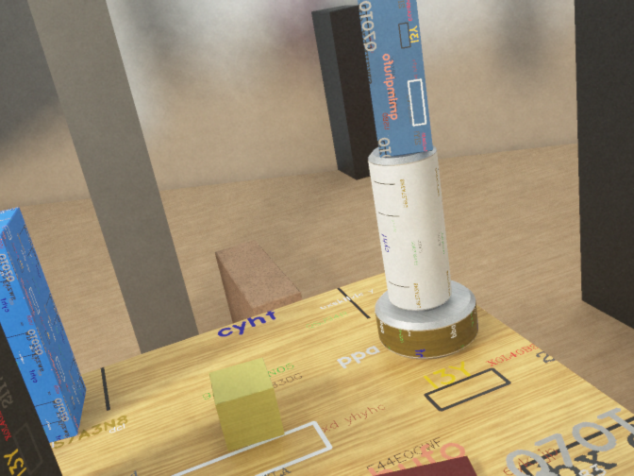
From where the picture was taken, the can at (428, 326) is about 53.8 centimeters away.
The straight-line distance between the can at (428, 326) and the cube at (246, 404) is 16.0 centimeters.
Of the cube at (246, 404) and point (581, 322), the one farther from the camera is point (581, 322).
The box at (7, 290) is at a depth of 48.1 centimeters.
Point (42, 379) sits 51.2 centimeters from the camera.
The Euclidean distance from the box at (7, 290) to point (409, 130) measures 31.9 centimeters.
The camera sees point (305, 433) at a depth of 49.3 centimeters.
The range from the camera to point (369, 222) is 274.2 centimeters.
